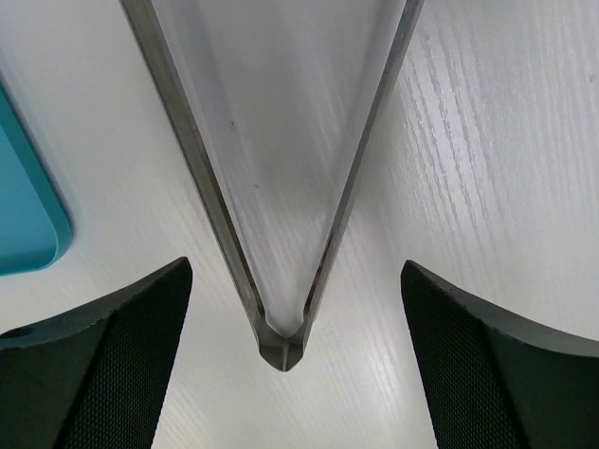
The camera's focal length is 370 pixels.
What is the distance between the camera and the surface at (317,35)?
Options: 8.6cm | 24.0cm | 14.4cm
14.4cm
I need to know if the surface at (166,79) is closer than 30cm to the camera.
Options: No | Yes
Yes
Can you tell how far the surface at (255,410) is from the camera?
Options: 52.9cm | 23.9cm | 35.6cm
23.9cm
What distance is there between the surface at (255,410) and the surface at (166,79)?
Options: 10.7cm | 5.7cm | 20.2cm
20.2cm
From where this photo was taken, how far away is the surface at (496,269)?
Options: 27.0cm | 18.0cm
18.0cm
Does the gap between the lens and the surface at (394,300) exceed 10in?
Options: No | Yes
No
